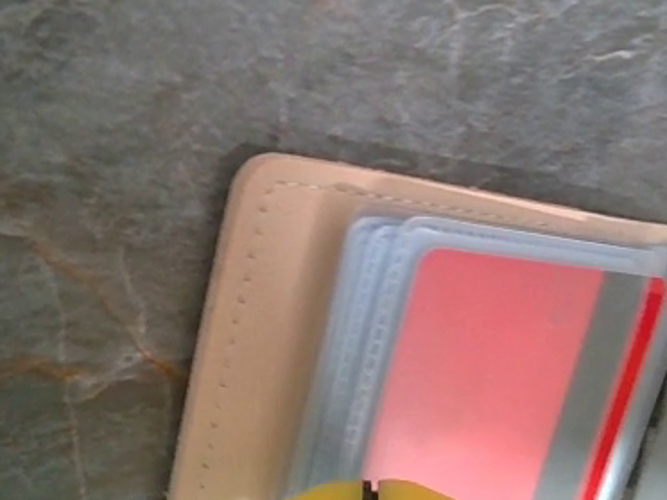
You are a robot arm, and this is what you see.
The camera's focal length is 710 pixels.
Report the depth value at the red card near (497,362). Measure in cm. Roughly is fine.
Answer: Around 11 centimeters.
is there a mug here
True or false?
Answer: False.
